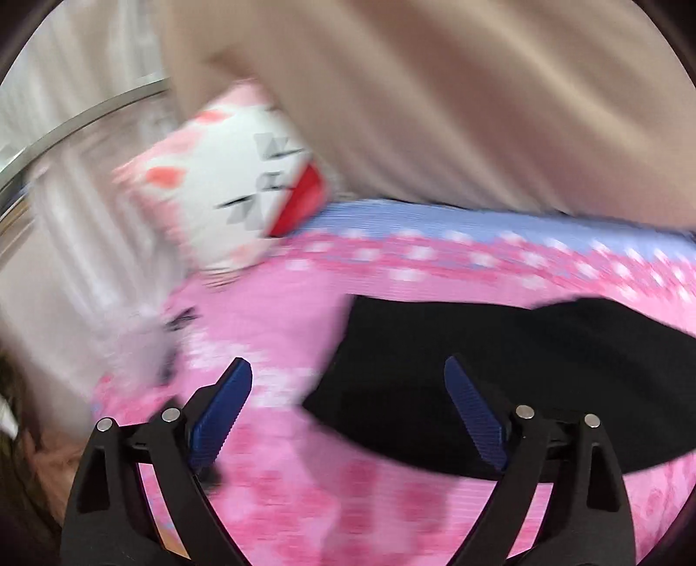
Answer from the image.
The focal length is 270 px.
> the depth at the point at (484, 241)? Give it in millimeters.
410 mm
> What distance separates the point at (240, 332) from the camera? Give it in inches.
15.0 in
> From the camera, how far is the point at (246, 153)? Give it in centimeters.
41.8 cm
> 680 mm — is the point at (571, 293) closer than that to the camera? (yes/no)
Yes
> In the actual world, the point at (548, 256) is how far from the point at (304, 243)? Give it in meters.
0.453 m
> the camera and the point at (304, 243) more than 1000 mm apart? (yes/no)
No
